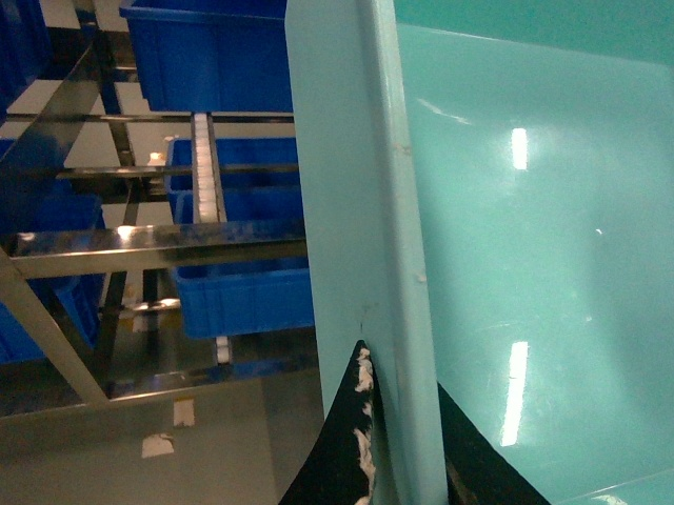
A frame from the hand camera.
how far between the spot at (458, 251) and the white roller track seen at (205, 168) 20.8 inches.
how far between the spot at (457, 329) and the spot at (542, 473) 2.7 inches.
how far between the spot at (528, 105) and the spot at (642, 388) 5.8 inches.
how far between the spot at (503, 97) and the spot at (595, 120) 2.3 inches.
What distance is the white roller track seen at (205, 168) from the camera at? 24.6 inches.
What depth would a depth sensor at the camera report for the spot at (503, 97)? 7.9 inches.
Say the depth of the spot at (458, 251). 7.2 inches.
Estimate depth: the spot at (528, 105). 8.1 inches.
